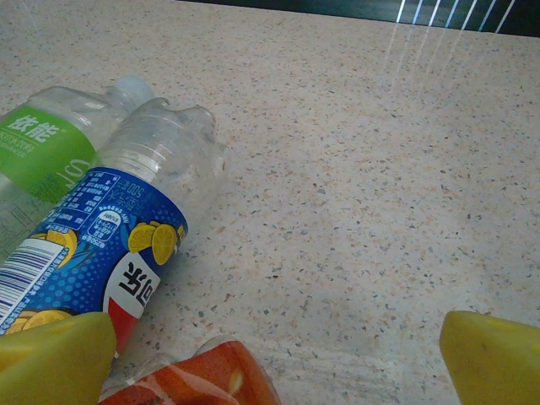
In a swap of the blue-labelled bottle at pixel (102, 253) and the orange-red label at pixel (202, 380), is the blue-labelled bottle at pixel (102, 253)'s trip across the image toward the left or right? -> Right.
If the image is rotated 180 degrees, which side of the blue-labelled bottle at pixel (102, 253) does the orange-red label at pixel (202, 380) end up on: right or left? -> Left.
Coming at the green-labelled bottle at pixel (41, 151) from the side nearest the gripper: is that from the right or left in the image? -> Right.
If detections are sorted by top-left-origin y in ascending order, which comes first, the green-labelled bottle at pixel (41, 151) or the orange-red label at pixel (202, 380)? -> The green-labelled bottle.
